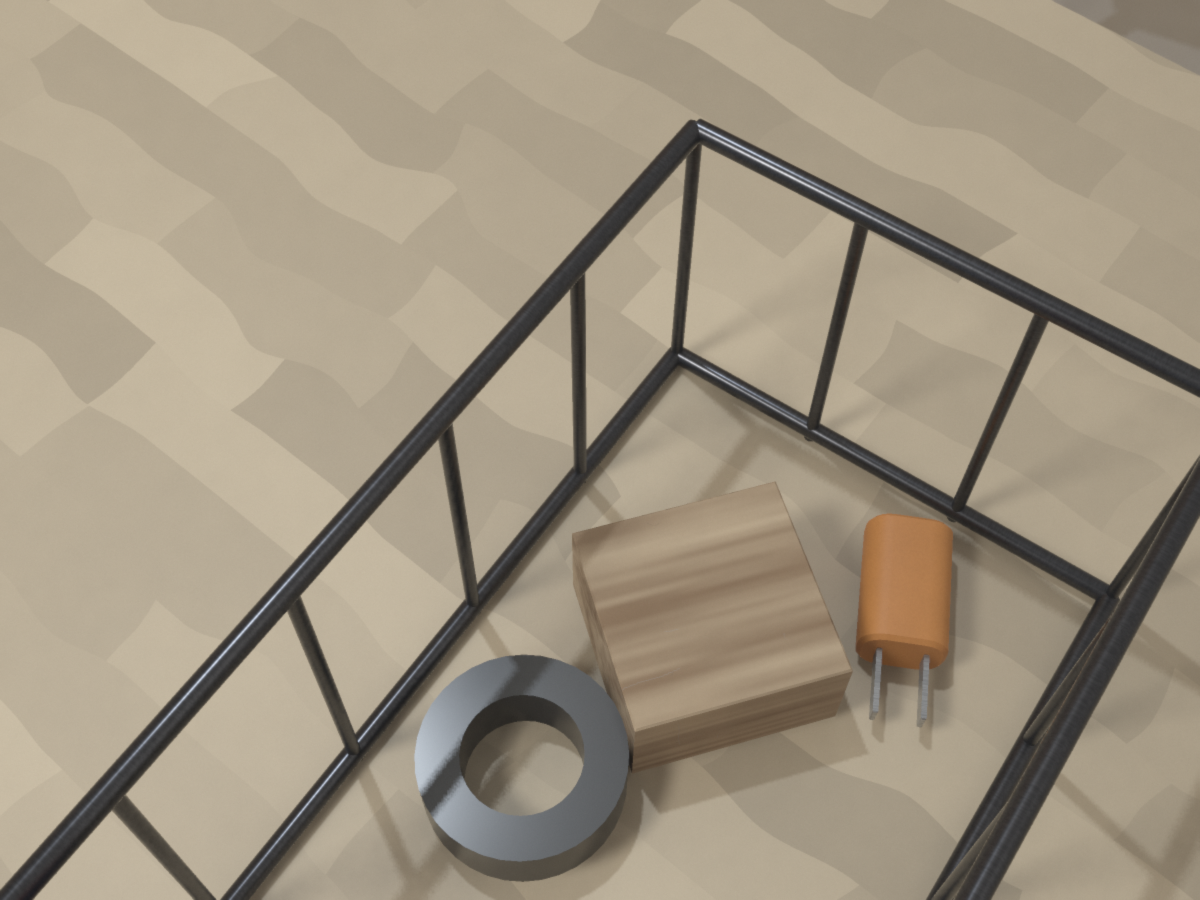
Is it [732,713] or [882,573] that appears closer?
[732,713]

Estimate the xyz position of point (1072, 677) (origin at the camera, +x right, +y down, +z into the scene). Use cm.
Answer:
(11.3, 5.4, 35.0)

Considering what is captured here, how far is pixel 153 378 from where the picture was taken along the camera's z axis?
17.90 inches

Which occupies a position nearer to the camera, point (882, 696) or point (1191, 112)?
point (882, 696)

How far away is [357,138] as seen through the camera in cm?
50.7

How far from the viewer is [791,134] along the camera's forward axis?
1.668 ft

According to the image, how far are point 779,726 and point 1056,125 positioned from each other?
0.817 feet

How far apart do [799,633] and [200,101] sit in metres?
0.29

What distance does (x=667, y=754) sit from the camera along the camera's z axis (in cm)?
38.4

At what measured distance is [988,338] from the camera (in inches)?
18.27

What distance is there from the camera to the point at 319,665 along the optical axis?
0.33m

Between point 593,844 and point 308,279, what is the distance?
209mm

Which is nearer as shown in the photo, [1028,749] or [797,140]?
[1028,749]

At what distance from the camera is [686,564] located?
386 millimetres

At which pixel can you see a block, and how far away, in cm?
(708, 625), 37.6 cm

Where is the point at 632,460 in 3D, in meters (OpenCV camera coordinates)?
(0.010, 0.003, 0.440)

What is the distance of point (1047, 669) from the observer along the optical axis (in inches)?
15.98

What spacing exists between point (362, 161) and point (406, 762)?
8.47 inches
